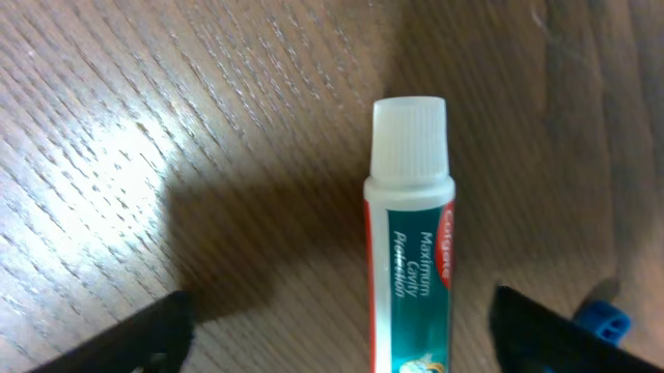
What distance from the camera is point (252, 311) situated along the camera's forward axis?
0.340 ft

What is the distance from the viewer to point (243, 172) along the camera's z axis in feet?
0.30

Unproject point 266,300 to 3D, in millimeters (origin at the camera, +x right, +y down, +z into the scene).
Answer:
(-21, 35, 103)

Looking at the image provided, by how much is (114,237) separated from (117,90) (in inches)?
1.55

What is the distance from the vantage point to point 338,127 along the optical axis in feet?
0.30

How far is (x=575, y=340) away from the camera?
65mm

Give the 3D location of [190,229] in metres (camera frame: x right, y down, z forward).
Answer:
(-0.040, 0.012, 0.094)

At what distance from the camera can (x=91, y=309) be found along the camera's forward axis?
0.315 feet

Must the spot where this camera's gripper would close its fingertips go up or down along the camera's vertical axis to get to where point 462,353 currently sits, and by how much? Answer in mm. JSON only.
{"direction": "down", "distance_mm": 26}

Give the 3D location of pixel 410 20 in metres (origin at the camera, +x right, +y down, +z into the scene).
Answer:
(0.020, -0.044, 0.088)

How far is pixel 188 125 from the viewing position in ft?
0.28

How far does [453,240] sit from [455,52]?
2.23 inches

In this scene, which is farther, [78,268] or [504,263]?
[504,263]

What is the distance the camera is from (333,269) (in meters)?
0.10

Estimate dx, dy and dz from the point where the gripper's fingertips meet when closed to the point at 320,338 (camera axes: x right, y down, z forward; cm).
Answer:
(-0.4, 1.6, 1.5)

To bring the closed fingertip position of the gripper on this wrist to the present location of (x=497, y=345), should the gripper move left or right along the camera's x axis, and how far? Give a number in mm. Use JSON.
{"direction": "right", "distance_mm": 43}

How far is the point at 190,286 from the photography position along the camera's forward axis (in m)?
0.10

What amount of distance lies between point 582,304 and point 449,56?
104 millimetres

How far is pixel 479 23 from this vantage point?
0.09 m

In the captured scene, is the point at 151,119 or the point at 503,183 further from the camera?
the point at 503,183

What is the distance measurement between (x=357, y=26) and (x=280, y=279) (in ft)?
0.24

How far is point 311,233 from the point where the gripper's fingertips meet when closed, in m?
0.02

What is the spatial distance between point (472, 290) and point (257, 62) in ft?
0.32

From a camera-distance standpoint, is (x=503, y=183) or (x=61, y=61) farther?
(x=503, y=183)

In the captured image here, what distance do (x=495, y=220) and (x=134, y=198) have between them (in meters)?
0.11
